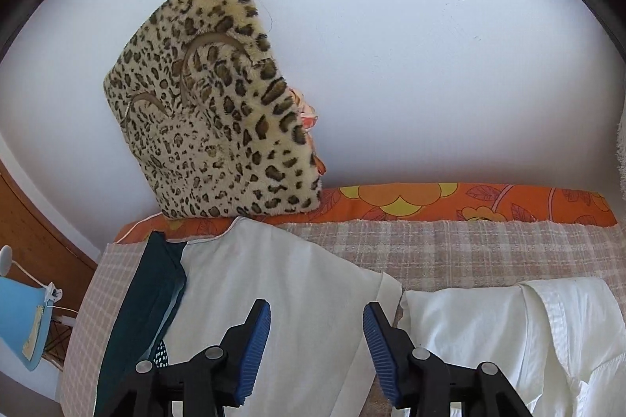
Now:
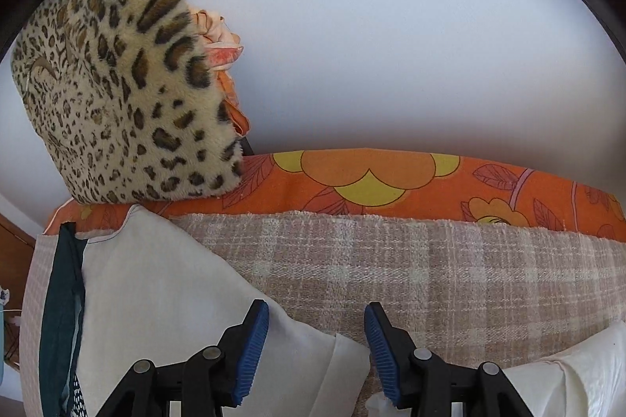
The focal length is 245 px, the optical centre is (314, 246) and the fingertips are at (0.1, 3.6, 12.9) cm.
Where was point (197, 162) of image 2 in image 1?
[295, 189]
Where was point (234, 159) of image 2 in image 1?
[318, 189]
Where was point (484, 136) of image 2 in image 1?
[480, 167]
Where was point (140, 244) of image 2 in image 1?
[248, 240]
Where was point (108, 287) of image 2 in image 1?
[213, 271]
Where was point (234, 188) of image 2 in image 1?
[316, 208]
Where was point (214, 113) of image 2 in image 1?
[308, 160]
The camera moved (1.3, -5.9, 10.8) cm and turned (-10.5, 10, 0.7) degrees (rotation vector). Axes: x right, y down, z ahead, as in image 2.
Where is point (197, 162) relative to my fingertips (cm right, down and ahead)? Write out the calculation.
In image 1: (295, 189)
Lens distortion: too large to triangulate
Depth by eye ~ 15.8 cm
Right of the camera ~ -8.7 cm
Down from the camera ~ -6.2 cm
Offset = (right, down, depth) - fingertips = (-8.7, -6.2, 15.8) - (0.1, 3.6, 12.9) = (-8.8, -9.8, 2.9) cm
Is that point where the fingertips would close? no
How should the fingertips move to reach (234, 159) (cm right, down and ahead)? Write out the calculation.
In image 1: (318, 189)
Lens distortion: too large to triangulate
Depth by eye ~ 17.1 cm
Right of the camera ~ -6.1 cm
Down from the camera ~ -6.6 cm
Offset = (right, down, depth) - fingertips = (-6.1, -6.6, 17.1) - (0.1, 3.6, 12.9) = (-6.2, -10.2, 4.2) cm
Is that point where the fingertips would close? no
